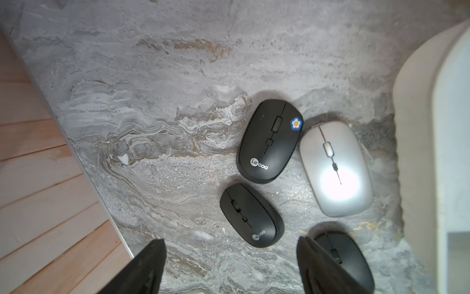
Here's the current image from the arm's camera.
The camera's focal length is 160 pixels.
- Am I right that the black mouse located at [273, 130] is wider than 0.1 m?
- No.
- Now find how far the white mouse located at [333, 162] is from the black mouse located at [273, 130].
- 0.071 m.
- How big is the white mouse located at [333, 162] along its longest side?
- 0.107 m.
